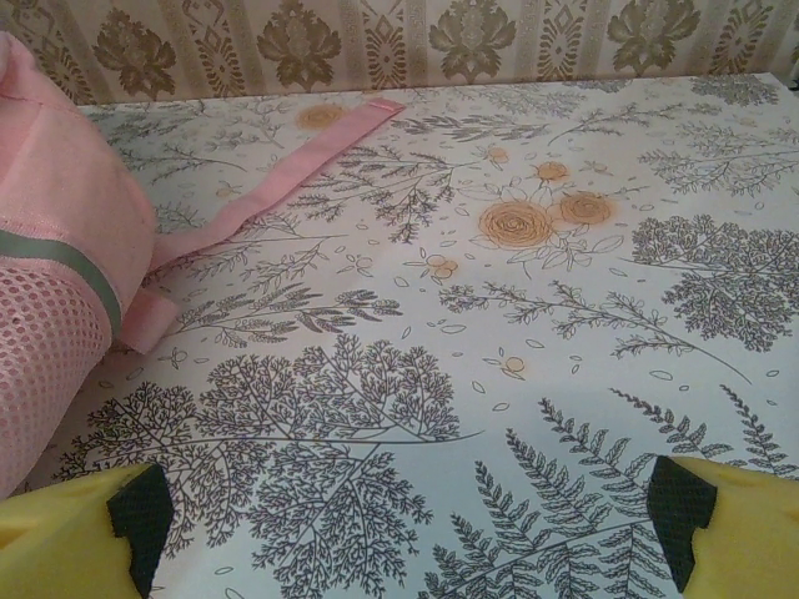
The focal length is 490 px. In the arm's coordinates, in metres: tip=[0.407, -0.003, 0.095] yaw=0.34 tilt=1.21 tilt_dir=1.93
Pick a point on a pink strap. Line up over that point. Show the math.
Pink strap: at (300, 162)
Where the gripper would land: (424, 593)
Offset right in the picture ~ -0.068 m
Offset up in the picture ~ 0.238 m
Picture right, in the arm's axes = (cos(yaw), sin(yaw)) = (cos(0.34), sin(0.34)) = (0.943, 0.333)
Picture up, in the arm's axes = (-sin(yaw), cos(yaw)) = (-0.333, 0.943)
Move = offset right * picture right + offset up * picture up = -0.068 * (0.943, 0.333) + 0.238 * (-0.333, 0.943) = (-0.143, 0.202) m
Goal = tip + move = (0.407, -0.003) + (-0.143, 0.202) = (0.264, 0.199) m
Distance to move = sqrt((-0.143)**2 + 0.202**2) = 0.247 m
Already lined up (within 0.02 m)? 0.247 >= 0.02, so no
